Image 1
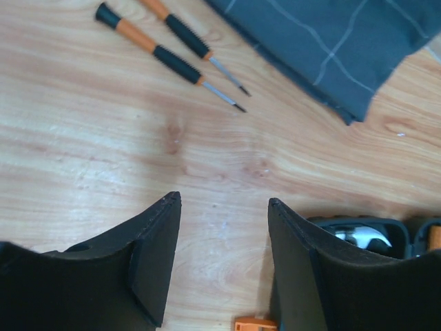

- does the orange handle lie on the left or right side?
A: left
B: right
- A
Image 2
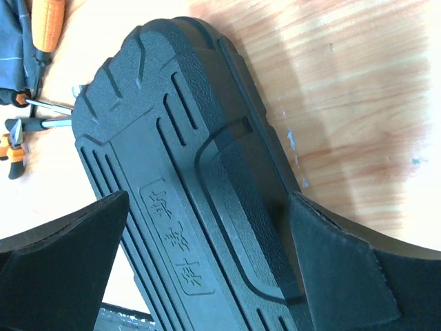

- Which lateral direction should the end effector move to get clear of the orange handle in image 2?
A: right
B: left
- A
